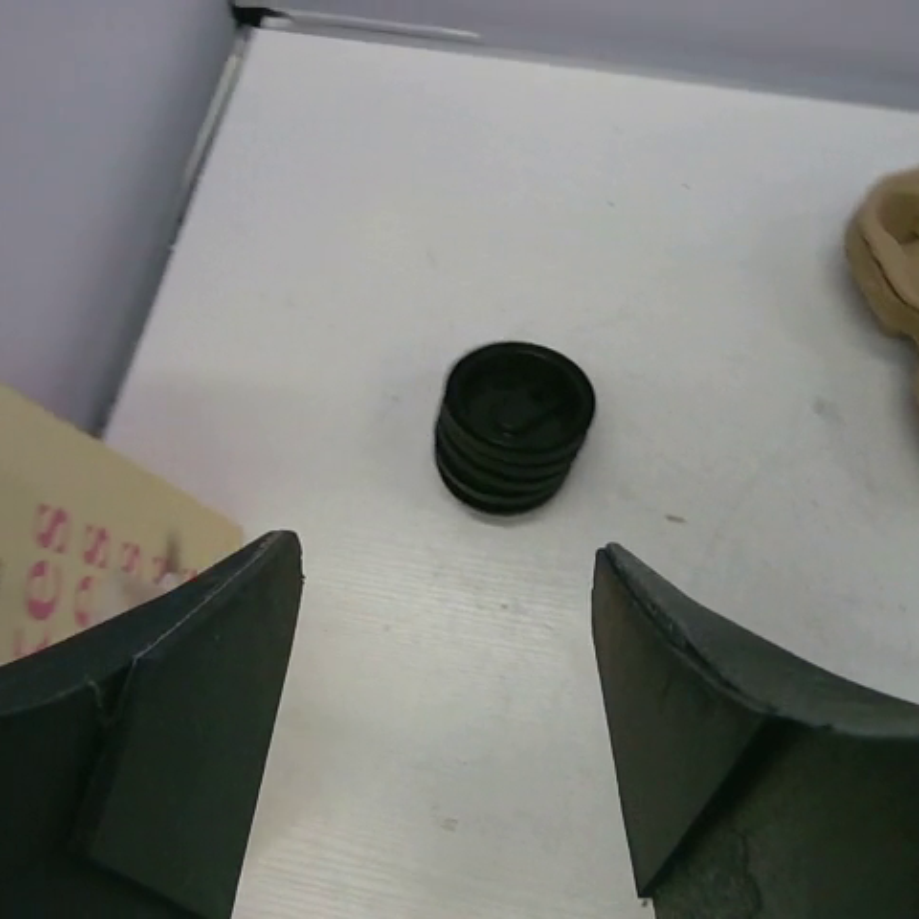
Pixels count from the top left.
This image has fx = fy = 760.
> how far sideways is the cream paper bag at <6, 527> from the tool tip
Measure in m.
0.159 meters left
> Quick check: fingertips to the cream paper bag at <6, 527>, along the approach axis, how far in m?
approx. 0.066 meters
